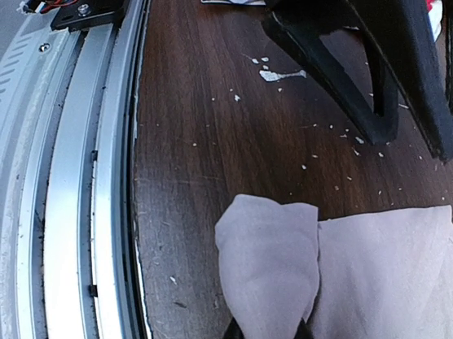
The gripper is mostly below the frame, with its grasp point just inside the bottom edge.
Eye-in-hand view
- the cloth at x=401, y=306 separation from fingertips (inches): 2
